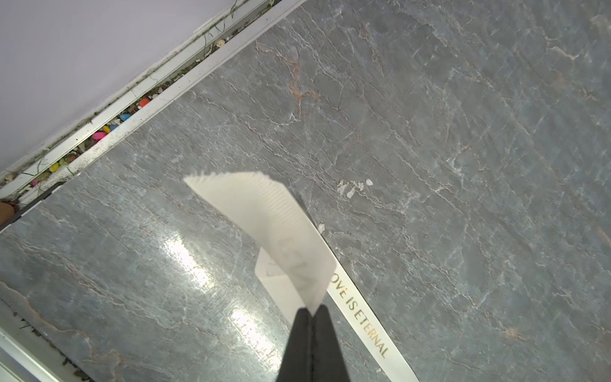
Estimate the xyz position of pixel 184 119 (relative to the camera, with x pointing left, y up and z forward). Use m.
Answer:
(0.104, 0.058, 0.208)

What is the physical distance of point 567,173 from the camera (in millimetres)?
290

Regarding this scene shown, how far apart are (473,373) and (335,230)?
24.1 centimetres

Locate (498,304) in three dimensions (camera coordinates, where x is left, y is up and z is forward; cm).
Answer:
(-22.7, -12.5, 28.9)

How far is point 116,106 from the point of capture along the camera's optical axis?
23.4 centimetres

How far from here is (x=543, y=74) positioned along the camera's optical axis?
10.63 inches

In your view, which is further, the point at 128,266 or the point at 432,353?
the point at 432,353

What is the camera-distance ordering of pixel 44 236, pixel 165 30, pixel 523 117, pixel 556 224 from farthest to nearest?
pixel 556 224 > pixel 523 117 > pixel 165 30 > pixel 44 236

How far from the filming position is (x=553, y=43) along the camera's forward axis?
10.56 inches

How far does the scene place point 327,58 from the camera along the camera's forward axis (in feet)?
0.738

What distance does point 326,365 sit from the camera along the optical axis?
6.7 cm

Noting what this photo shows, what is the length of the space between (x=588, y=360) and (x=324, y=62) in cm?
49.2

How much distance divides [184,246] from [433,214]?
25.0cm

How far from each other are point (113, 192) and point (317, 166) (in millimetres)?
177

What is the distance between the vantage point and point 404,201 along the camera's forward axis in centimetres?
25.4

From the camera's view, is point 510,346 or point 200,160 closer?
point 200,160

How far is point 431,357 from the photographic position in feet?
0.916

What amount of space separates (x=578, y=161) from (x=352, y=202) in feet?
0.954

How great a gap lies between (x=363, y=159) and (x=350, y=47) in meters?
0.100

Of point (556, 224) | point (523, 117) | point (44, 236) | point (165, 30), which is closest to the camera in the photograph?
point (44, 236)

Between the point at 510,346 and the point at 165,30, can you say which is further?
the point at 510,346

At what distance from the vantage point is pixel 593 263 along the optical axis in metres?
0.311

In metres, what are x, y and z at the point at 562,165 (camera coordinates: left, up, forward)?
(-0.306, 0.029, 0.287)
